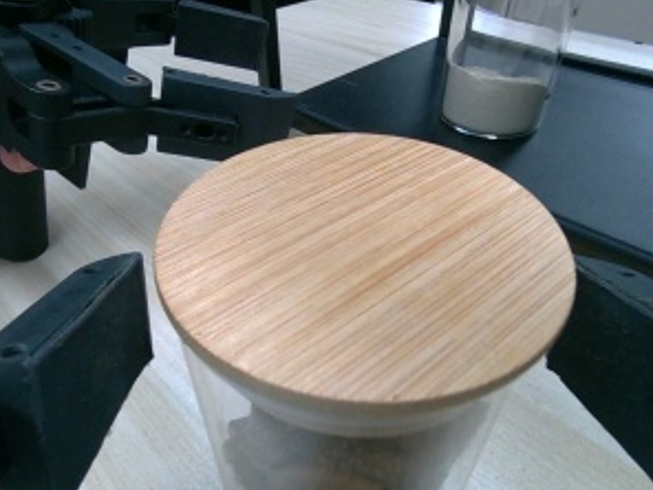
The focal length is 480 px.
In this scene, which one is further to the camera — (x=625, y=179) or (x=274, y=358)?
(x=625, y=179)

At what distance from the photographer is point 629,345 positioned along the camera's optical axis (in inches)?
2.93

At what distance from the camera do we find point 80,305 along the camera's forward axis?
0.069 m

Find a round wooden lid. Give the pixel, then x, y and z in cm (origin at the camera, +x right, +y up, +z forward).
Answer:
[367,265], at (0.6, -0.3, 7.4)

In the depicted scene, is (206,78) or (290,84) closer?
(206,78)

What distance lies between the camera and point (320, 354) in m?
0.061

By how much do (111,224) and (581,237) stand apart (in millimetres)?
208

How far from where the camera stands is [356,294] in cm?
6.9

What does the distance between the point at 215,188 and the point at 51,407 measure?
4.5 cm

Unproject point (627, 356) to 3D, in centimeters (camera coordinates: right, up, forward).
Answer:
(4.6, -1.7, 7.5)

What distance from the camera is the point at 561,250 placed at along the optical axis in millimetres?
76

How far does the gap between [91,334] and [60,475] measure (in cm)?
1.9

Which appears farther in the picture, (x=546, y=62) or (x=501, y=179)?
(x=546, y=62)

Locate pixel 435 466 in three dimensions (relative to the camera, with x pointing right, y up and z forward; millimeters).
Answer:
(17, -34, 74)

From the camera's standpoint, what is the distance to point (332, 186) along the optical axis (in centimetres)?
9.0

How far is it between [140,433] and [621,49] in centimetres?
47.2

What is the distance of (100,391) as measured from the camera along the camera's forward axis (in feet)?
0.238

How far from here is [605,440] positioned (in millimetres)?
146
